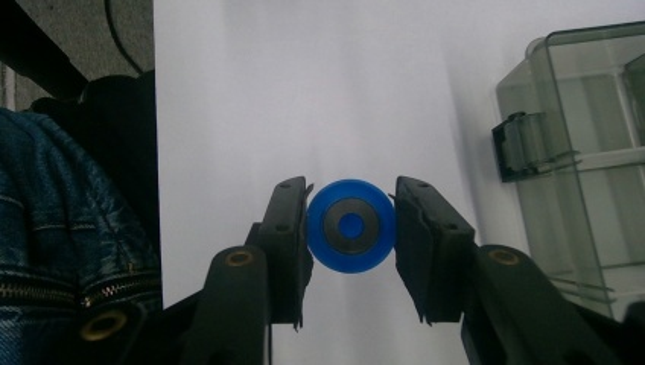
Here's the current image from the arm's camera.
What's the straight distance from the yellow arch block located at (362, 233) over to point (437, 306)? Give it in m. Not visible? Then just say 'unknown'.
unknown
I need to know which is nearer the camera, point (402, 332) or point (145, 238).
point (402, 332)
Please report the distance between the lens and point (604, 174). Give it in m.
0.157 meters
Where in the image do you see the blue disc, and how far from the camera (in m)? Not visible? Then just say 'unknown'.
(350, 227), 0.090 meters
